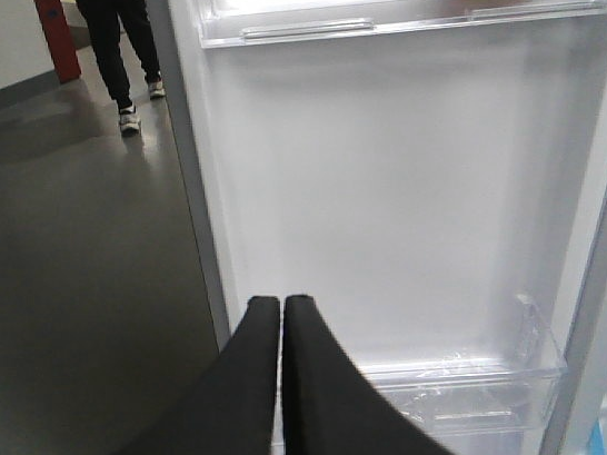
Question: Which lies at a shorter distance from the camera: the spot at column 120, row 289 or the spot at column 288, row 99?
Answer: The spot at column 288, row 99

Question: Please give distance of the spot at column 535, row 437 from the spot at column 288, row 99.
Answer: 49.8 centimetres

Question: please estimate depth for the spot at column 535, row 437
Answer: 65.0 centimetres

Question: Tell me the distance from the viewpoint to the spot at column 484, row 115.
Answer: 42.1 centimetres

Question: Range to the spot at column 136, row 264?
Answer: 186.7 centimetres

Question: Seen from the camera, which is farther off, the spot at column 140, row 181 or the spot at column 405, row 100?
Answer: The spot at column 140, row 181

